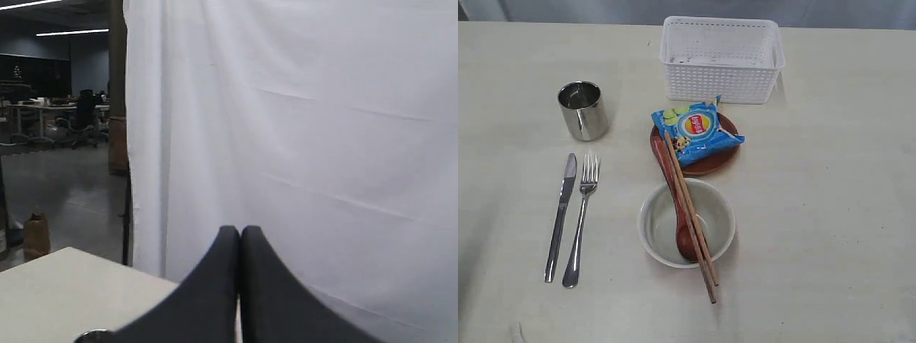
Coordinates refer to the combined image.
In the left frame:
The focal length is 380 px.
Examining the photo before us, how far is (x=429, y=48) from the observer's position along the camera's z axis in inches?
34.76

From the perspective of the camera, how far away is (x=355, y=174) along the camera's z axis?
101.2 centimetres

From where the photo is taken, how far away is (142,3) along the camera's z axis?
1153 mm

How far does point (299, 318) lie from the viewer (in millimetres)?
69

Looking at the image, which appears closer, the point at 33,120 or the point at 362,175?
the point at 362,175

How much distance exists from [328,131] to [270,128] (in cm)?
16.6

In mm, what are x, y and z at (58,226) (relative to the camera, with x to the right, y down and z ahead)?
(-1417, 458, 3169)

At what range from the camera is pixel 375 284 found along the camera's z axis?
1.041 metres

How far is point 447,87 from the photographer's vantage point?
2.896ft

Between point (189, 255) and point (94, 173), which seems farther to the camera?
point (94, 173)

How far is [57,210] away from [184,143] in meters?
2.798

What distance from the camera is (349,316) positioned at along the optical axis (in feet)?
3.597

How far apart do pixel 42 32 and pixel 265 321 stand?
619.8 centimetres

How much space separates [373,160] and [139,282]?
0.667 m

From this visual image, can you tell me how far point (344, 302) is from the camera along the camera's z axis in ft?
3.592

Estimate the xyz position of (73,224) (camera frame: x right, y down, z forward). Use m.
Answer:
(-1.320, 0.449, 3.237)

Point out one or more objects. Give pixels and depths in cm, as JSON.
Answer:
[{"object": "white curtain", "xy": [307, 128], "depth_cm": 104.3}]

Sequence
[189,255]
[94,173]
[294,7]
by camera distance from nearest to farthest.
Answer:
1. [294,7]
2. [189,255]
3. [94,173]
